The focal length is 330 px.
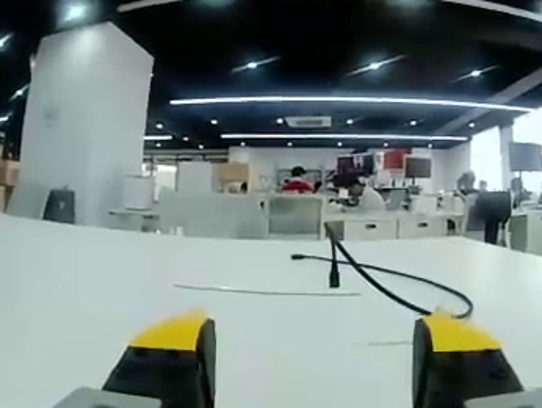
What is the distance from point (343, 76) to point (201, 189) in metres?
3.158

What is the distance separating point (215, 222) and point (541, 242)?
2.639 metres

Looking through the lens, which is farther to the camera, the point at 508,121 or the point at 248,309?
the point at 508,121

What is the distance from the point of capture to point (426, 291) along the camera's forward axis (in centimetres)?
45.6

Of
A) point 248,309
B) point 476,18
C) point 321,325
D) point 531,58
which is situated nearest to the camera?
point 321,325

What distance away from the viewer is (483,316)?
1.049 feet

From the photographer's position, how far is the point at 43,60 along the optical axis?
2600mm

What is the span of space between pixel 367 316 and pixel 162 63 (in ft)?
15.369

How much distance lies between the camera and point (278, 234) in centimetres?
238.9

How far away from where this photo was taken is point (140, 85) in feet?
10.848

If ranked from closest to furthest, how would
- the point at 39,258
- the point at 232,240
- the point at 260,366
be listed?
the point at 260,366
the point at 39,258
the point at 232,240

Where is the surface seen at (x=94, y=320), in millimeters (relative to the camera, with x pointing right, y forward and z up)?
(-205, 328, -140)

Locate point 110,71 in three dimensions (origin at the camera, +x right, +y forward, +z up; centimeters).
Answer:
(-158.1, 273.1, 119.7)

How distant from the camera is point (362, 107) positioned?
16.588 feet

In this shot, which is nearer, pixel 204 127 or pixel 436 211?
pixel 436 211

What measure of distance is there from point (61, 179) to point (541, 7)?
16.446ft

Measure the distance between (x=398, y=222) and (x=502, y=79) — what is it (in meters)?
3.658

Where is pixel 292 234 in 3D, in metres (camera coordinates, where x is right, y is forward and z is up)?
(0.151, 2.402, -0.224)

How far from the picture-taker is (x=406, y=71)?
4218mm

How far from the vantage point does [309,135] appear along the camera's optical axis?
17.350 feet

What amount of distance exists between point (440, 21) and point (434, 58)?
93.4 cm

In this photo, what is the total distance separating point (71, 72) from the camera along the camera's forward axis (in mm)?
2568
